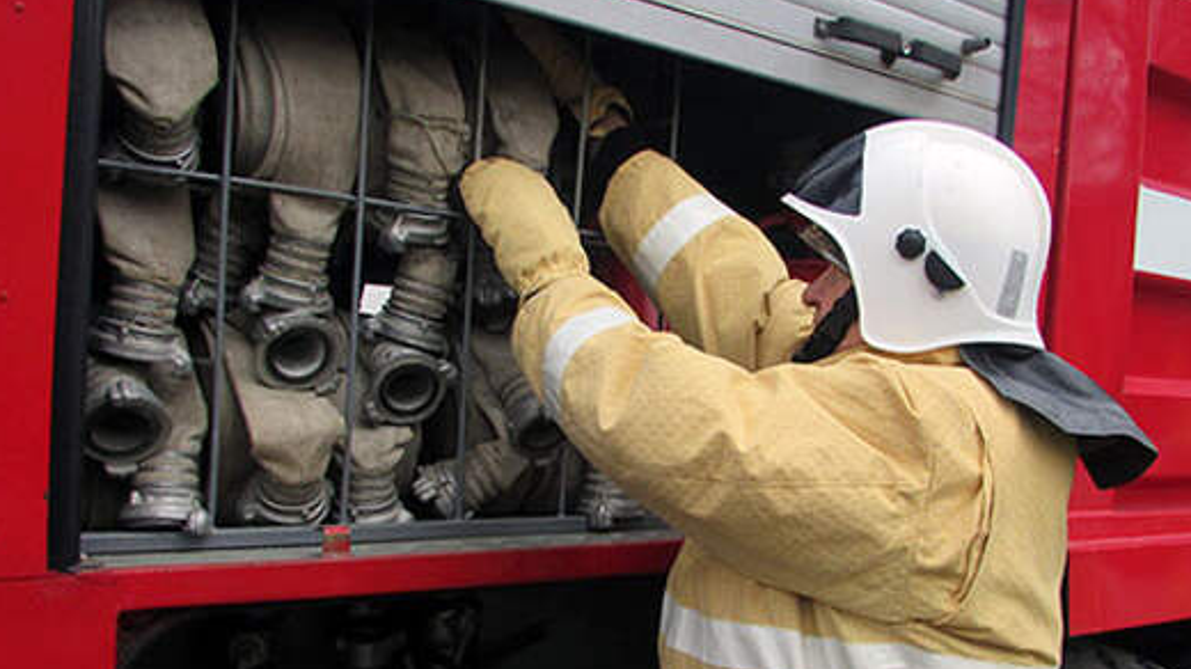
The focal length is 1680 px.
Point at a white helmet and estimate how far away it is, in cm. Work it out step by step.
Location: (933, 234)
Edge pixels: (830, 150), (1043, 344)
Size in pixels = sqrt((1043 - 830)^2 + (344 - 150)^2) = 288 px
Physical size ≈ 29.7 cm
Depth = focal length * physical size / size in pixels = 1680 * 29.7 / 288 = 173.2 cm
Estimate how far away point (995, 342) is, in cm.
174.1
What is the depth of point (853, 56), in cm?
200.4
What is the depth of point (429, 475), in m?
1.997
